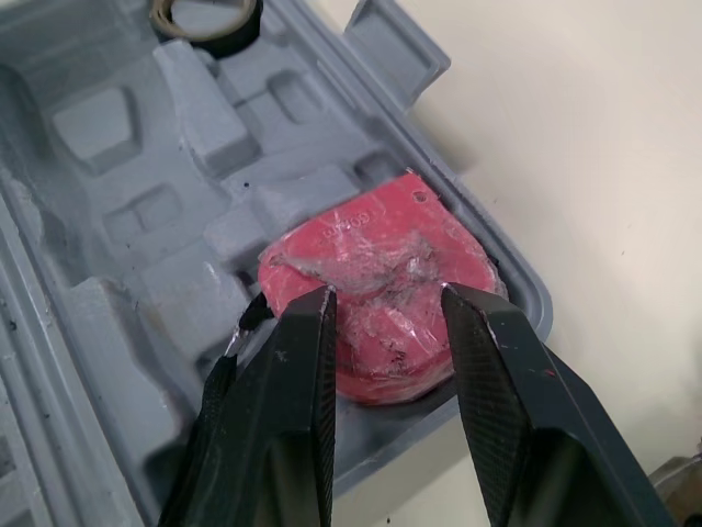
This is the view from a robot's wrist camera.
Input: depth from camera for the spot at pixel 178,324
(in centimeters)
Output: The spot at pixel 178,324 lies at roughly 12.3cm from the camera.
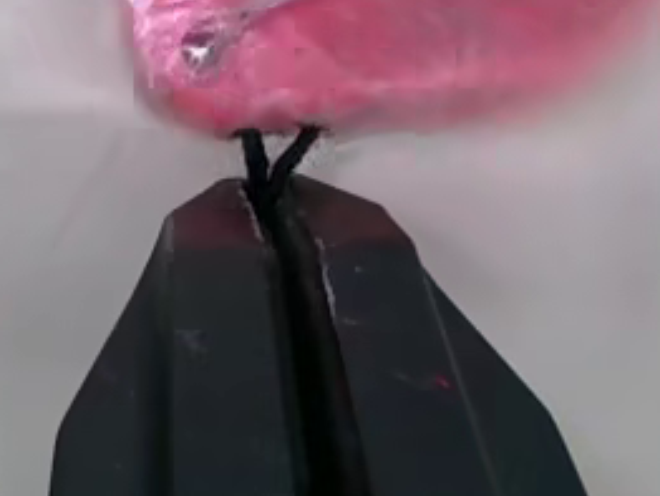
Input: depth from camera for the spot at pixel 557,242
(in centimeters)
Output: The spot at pixel 557,242 lies at roughly 10.3cm from the camera.
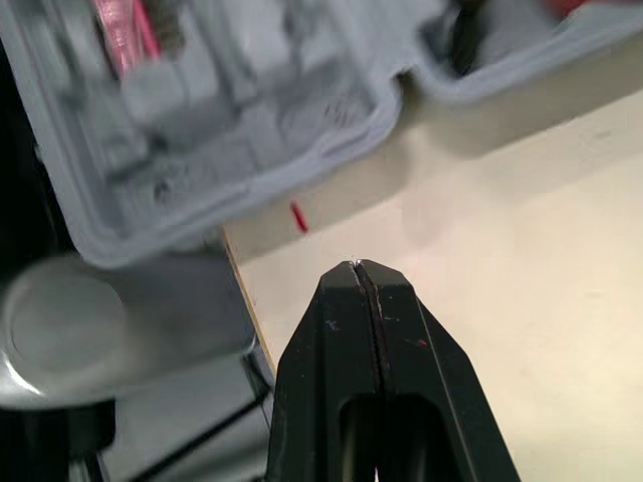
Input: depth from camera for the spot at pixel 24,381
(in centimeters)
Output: The spot at pixel 24,381 lies at roughly 21.0cm from the camera.
